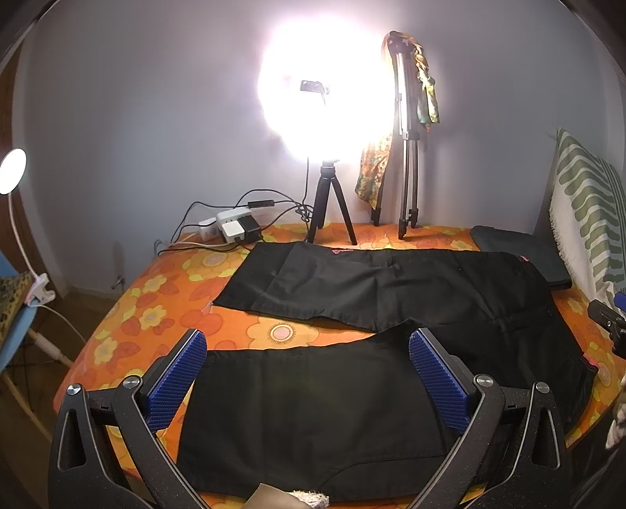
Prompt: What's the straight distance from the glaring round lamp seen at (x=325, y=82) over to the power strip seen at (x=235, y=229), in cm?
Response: The distance is about 42.4cm.

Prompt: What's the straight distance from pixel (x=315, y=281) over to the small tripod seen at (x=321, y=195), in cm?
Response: The distance is about 19.8cm.

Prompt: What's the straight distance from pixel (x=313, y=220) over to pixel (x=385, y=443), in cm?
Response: The distance is about 45.2cm.

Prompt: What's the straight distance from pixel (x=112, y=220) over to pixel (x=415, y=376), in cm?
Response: The distance is about 109.5cm.

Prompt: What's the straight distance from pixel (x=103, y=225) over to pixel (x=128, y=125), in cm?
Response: The distance is about 46.9cm.

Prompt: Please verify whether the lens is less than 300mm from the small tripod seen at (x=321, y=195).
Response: no

